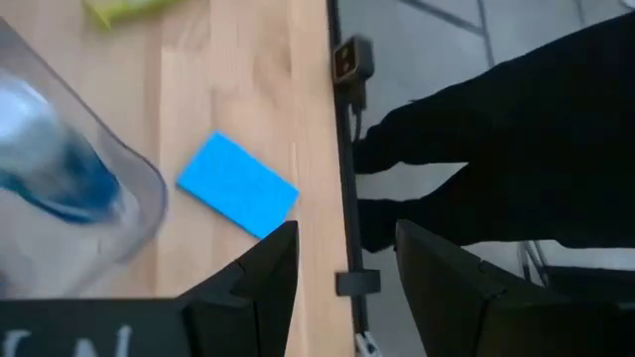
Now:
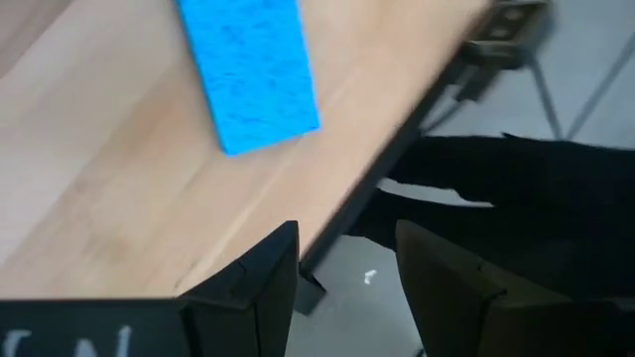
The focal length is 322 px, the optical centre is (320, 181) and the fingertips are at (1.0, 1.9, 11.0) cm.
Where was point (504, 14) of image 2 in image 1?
[341, 55]
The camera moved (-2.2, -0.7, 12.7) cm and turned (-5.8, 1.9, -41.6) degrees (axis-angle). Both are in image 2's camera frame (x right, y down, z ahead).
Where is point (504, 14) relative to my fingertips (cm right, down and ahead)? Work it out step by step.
In image 1: (341, 55)
Lens distortion: small
Without the rotation = (341, 55) rotated by (5.8, -1.9, 41.6) degrees = (424, 64)
Parallax in x = 424 - 504 = -80 px
Pixels from centre = 424 - 320 = 104 px
Depth = (focal length * move right - pixels from centre * move ahead) / parallax = (322 * (-2.2) - 104 * 12.7) / (-80) = (-708.4 - 1320.8) / (-80) = -2029.2 / (-80) = 25.4 cm
Right of the camera ≈ 14.7 cm
Down from the camera ≈ -13.4 cm
Offset = (right, down, depth) - fingertips = (14.7, -13.4, 25.4) - (1.0, 1.9, 11.0) = (13.7, -15.3, 14.4) cm
Between the fingers? no
